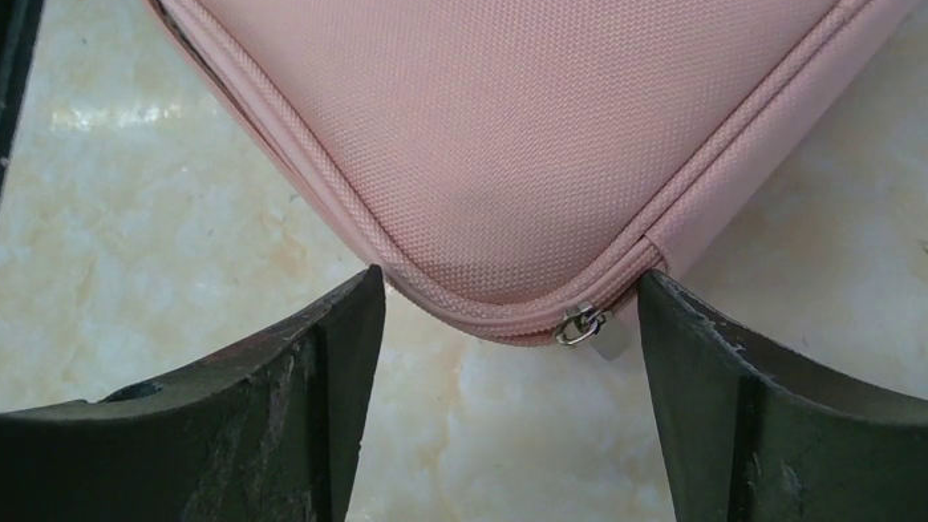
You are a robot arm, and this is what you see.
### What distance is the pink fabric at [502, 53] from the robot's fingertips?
59 mm

